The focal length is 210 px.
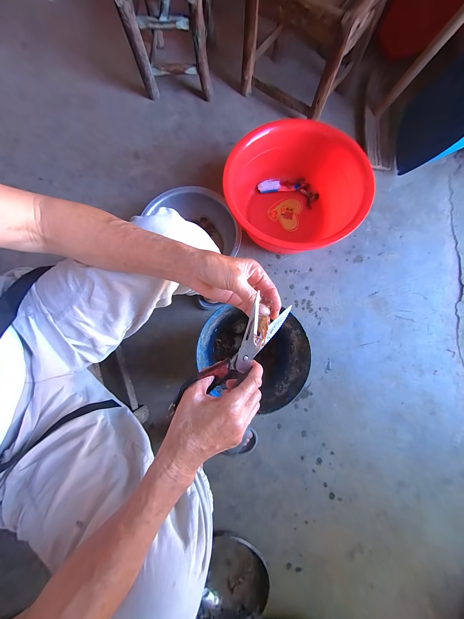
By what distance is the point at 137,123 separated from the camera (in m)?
0.885

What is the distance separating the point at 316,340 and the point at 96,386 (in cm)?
65.9

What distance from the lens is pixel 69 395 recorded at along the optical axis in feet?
1.365

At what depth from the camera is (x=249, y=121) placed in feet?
2.931

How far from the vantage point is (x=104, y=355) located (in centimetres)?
44.5

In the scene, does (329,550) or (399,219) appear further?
(399,219)

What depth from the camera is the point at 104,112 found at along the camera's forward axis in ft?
2.892

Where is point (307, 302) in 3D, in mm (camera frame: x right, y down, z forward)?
(273, -27, 757)

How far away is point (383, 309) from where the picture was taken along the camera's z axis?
29.36 inches

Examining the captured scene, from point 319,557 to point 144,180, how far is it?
4.561 ft

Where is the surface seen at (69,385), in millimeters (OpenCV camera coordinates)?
(-320, 150, 413)

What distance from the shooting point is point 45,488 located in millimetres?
298

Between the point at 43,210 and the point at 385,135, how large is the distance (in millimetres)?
1239

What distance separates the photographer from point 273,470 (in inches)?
26.08

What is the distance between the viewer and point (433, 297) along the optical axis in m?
0.748

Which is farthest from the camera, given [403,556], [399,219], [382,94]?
[382,94]

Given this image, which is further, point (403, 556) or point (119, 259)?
point (403, 556)

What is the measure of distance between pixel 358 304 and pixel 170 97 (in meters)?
1.144

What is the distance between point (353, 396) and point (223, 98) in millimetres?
1268

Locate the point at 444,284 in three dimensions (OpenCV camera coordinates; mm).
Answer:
(763, -90, 755)

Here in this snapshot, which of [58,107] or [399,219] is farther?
[58,107]

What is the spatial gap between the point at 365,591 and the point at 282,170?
4.372 ft

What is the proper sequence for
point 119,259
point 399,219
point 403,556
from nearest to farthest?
point 119,259 → point 403,556 → point 399,219
